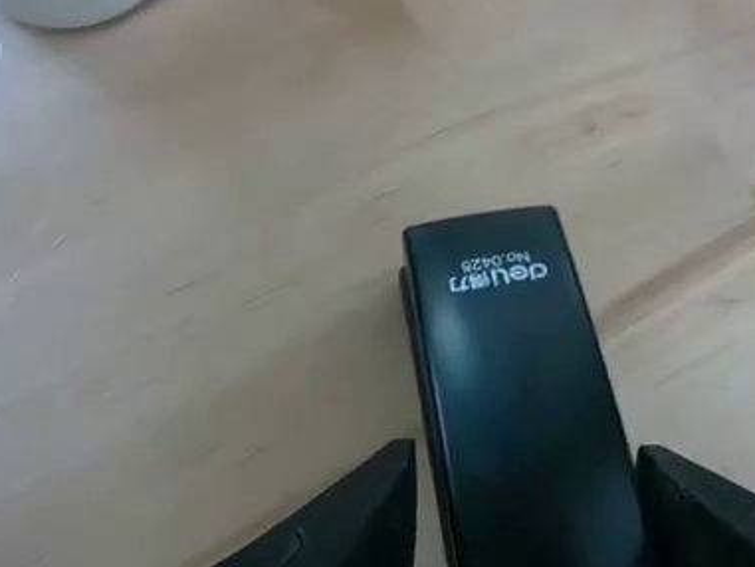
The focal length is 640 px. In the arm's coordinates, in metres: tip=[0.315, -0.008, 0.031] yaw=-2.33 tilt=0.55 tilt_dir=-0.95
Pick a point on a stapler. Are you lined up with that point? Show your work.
Stapler: pixel (512, 393)
Spot straight below the gripper: (528, 471)
Offset right in the picture ~ -0.004 m
Offset up in the picture ~ 0.011 m
Picture right, in the arm's axes = (cos(yaw), sin(yaw)) = (cos(-2.33), sin(-2.33)) = (-0.688, -0.725)
Picture up, in the arm's axes = (-sin(yaw), cos(yaw)) = (0.725, -0.688)
Move = offset right * picture right + offset up * picture up = -0.004 * (-0.688, -0.725) + 0.011 * (0.725, -0.688) = (0.011, -0.005) m
New position = tip + move = (0.315, -0.008) + (0.011, -0.005) = (0.326, -0.013) m
Distance to move = sqrt(0.011**2 + (-0.005)**2) = 0.012 m
Lined up (within 0.02 m)? 0.012 < 0.02, so yes
